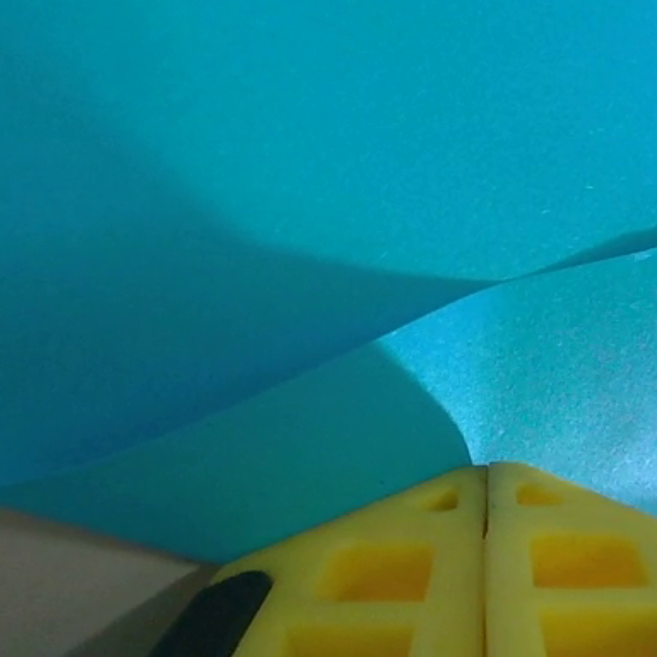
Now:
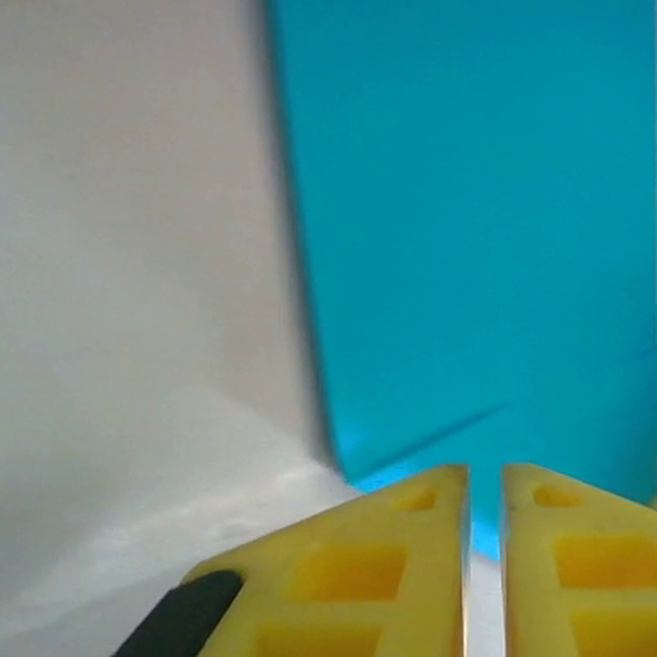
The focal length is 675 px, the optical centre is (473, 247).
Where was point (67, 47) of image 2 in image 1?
out of view
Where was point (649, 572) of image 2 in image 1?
on the gripper
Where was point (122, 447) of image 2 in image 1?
out of view
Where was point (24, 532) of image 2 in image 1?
out of view
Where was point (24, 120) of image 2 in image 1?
out of view
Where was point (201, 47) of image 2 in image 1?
out of view
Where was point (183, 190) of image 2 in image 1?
out of view
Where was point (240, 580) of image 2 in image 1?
on the gripper
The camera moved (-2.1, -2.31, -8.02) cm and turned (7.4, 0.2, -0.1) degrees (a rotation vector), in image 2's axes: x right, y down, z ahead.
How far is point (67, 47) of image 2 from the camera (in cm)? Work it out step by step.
Match in image 1: out of view, so can't triangulate
Depth by eye ≈ 9.4 cm
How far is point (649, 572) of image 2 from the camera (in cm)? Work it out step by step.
Match in image 1: it moves with the camera, so can't triangulate
Depth by eye ≈ 6.7 cm
